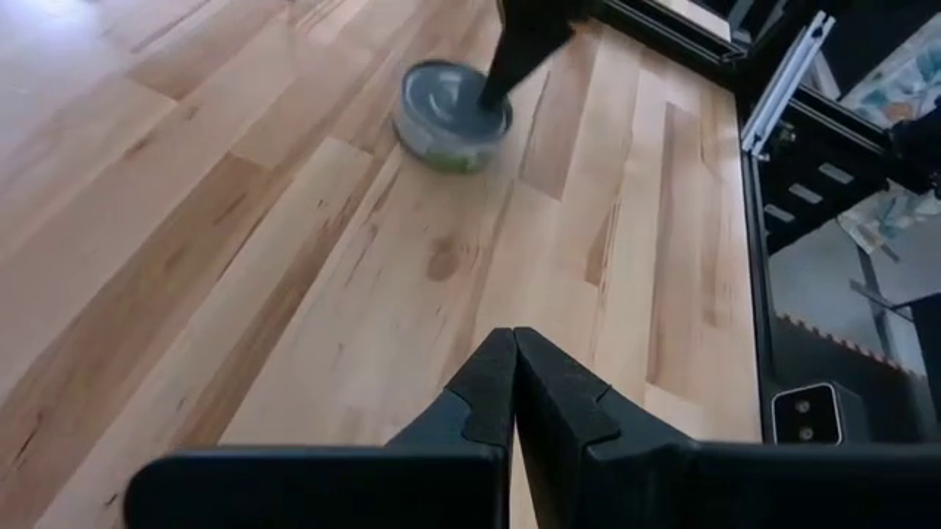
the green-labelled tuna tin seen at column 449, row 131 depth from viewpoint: 13.4 in
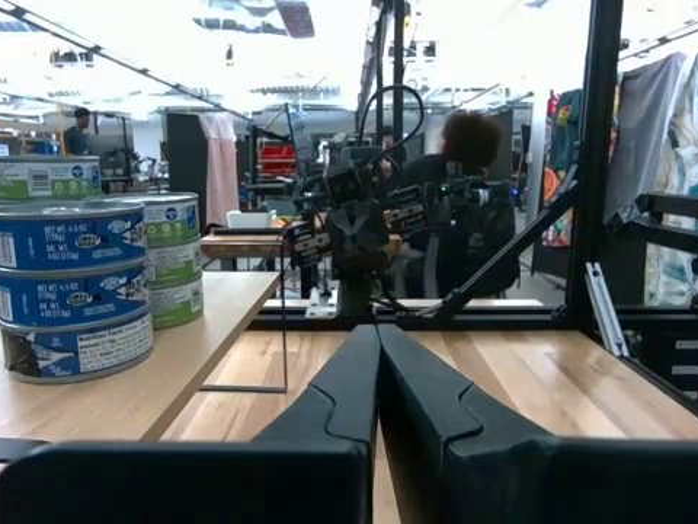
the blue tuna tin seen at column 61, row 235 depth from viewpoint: 9.7 in
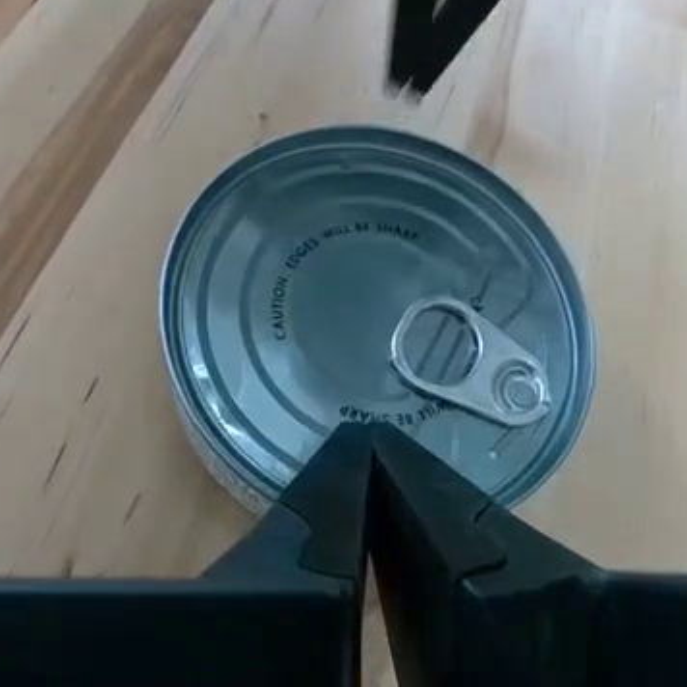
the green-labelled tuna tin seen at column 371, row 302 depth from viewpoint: 4.9 in
